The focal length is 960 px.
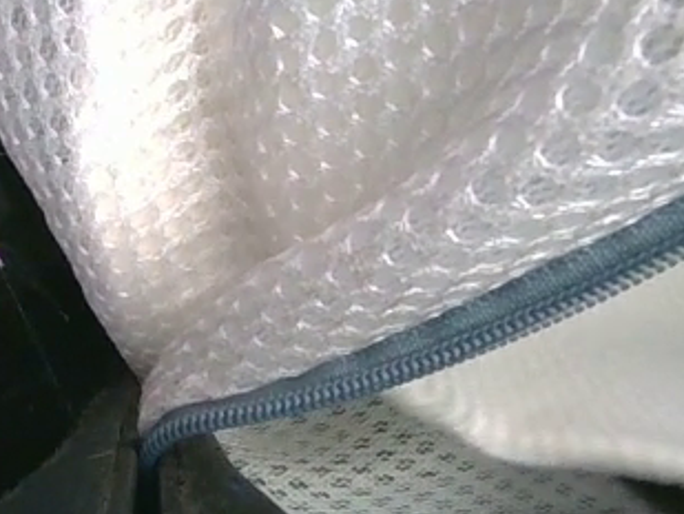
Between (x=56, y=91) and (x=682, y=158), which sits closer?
(x=682, y=158)

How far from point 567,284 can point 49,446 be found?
3.77 inches

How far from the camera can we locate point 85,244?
0.383 feet

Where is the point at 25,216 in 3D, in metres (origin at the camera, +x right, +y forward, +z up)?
(-0.048, 0.139, 0.006)

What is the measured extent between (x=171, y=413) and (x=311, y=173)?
0.032m

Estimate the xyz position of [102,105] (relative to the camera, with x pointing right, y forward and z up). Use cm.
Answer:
(-2.7, 10.8, 1.7)

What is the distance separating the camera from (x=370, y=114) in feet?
0.327

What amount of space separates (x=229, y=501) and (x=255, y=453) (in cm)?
6.0

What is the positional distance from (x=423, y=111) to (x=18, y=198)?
6.9cm

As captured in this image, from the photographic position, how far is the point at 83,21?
10.4 cm

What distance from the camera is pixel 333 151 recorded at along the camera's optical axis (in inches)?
4.06

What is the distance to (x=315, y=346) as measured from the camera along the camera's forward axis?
10.1 centimetres

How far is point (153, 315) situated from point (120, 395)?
21mm

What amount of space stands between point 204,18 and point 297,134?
1.7cm

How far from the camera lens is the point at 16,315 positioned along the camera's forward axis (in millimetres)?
143

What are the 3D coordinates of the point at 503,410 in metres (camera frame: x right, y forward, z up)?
(0.023, 0.149, -0.023)

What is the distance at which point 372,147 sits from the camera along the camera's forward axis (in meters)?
0.100

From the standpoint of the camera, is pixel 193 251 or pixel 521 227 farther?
pixel 193 251

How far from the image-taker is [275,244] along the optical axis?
0.366ft

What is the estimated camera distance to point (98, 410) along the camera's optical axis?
0.125 m
